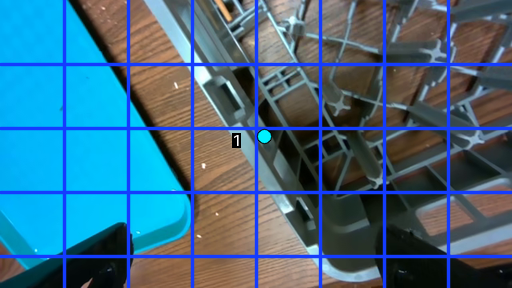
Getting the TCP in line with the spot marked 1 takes 0.7 centimetres to the right and 0.2 centimetres up.
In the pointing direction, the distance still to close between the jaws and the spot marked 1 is 9.1 centimetres.
